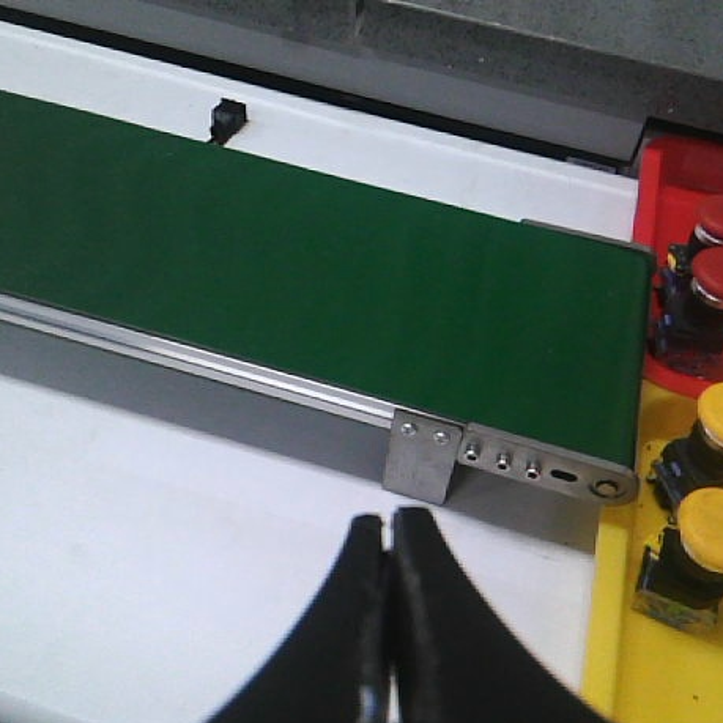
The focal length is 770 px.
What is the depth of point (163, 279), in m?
0.393
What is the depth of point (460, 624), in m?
0.081
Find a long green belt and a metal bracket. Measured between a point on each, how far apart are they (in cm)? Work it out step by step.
Long green belt: at (364, 303), depth ≈ 39.3 cm
Metal bracket: at (424, 444), depth ≈ 36.5 cm
Difference across the image ≈ 7.5 cm
Depth difference = 39.3 - 36.5 = 2.8 cm
Distance = √(difference across the image² + depth difference²) = √(7.5² + 2.8²) = 8.0 cm
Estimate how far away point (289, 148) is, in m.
0.584
